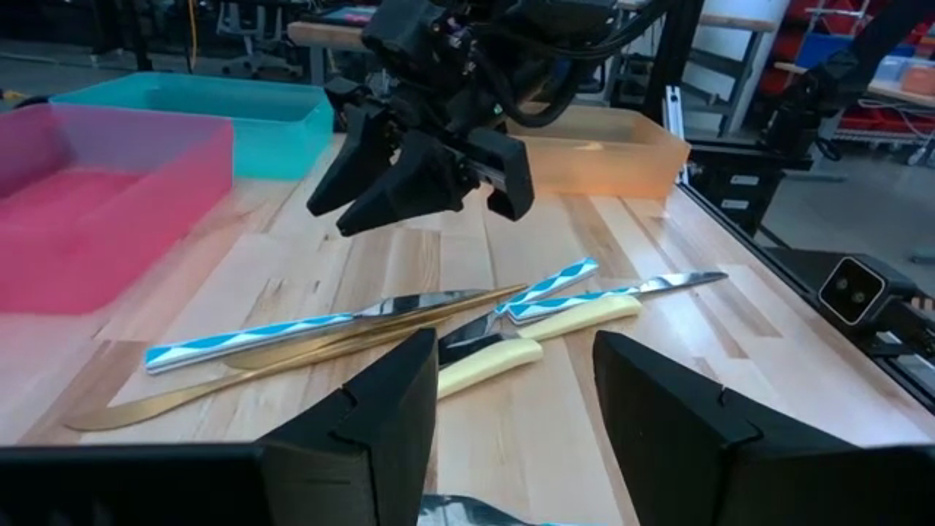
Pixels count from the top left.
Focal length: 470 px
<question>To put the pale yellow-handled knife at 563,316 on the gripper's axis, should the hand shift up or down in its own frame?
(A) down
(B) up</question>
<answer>(A) down</answer>
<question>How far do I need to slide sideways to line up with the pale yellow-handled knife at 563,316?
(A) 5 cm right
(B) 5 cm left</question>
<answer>(A) 5 cm right</answer>
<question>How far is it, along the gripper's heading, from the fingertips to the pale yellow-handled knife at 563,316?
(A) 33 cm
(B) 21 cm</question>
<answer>(B) 21 cm</answer>
